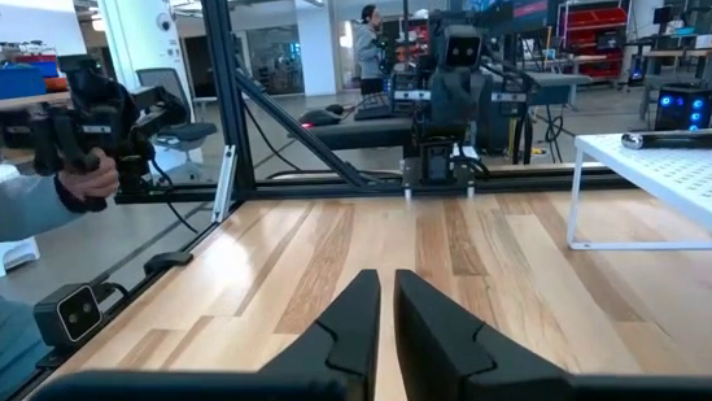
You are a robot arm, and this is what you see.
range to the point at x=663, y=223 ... 56.4 cm
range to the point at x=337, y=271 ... 50.7 cm
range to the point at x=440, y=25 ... 59.2 cm
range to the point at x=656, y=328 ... 36.6 cm
